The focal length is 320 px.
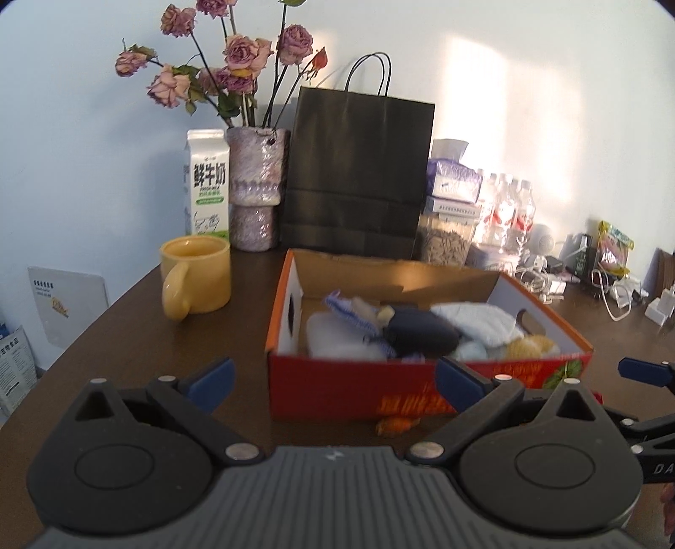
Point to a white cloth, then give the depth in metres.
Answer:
[477,323], 0.305 metres

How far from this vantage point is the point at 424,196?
22.03 inches

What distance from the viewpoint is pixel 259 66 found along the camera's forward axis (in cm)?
40.3

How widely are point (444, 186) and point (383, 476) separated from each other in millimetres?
557

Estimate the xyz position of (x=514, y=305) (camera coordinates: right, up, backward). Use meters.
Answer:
(0.259, -0.034, -0.404)

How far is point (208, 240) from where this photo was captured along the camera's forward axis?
42.2 cm

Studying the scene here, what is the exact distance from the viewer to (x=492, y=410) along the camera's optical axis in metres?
0.072

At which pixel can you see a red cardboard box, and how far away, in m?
[359, 393], 0.229 m

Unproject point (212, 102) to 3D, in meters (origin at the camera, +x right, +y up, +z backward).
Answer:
(-0.219, 0.319, -0.466)

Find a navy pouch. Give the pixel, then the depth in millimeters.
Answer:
(418,334), 276 millimeters

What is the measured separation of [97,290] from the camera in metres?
0.752

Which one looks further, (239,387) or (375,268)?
(375,268)

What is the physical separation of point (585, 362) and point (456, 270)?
0.236 metres

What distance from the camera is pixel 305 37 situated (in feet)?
1.275

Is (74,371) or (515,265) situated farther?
(515,265)

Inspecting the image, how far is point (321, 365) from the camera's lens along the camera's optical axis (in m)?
0.214

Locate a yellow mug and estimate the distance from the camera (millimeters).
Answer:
(196, 279), 353 millimeters

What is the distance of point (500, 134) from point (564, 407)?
0.733 m

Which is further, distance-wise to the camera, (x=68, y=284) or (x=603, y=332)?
(x=68, y=284)

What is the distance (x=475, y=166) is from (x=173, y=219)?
72.6 centimetres

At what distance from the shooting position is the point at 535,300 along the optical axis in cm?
36.0

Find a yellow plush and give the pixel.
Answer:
(532, 349)
